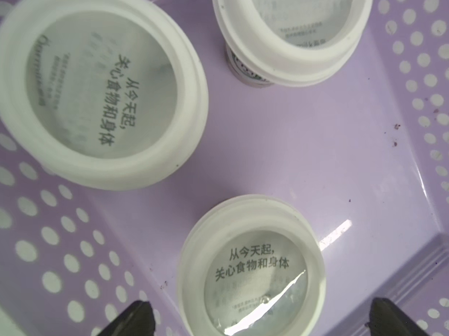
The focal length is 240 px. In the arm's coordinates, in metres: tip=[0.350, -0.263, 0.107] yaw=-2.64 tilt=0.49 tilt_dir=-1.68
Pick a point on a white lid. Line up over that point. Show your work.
White lid: at (251, 280)
Going straight down, the gripper lands at: (245, 291)
Offset right in the image ≈ 0.002 m
Offset up in the image ≈ 0.004 m
Image right, in the arm's axes = (cos(yaw), sin(yaw)) = (cos(-2.64), sin(-2.64)) = (-0.877, -0.481)
Image up, in the arm's axes = (-sin(yaw), cos(yaw)) = (0.481, -0.877)
Move = offset right × image right + offset up × image up = 0.002 × (-0.877, -0.481) + 0.004 × (0.481, -0.877) = (0.000, -0.004) m
Target = tip + move = (0.350, -0.263) + (0.000, -0.004) = (0.350, -0.267) m
Length of the move = √(0.000² + (-0.004)²) = 0.004 m
Lined up to begin with (within 0.02 m)? 0.004 < 0.02, so yes
